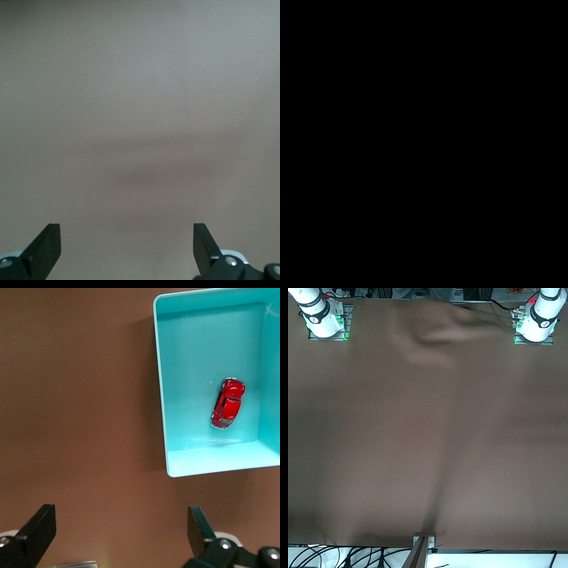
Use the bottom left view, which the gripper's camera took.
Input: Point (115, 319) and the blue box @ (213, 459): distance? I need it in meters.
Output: ~0.350 meters
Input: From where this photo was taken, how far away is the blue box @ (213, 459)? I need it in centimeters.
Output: I'd say 48.0 centimeters.
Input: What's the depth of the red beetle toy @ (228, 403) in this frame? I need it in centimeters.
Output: Around 46.3 centimeters.
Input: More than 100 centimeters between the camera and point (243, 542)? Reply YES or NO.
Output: NO
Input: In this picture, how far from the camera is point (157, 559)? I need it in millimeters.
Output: It's roughly 642 millimeters from the lens.
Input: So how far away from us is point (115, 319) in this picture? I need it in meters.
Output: 0.447 meters, roughly.
